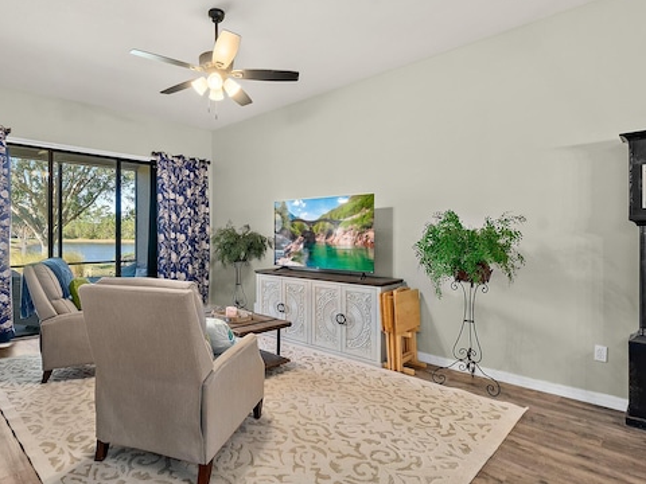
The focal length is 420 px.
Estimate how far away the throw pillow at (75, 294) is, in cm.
365.8
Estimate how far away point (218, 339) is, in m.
2.680
